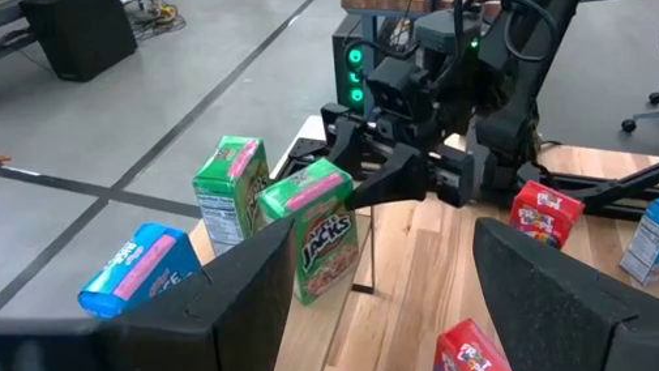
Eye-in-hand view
Q: Left or right: where is the green box at 232,178 relative to the jaws?
A: Left.
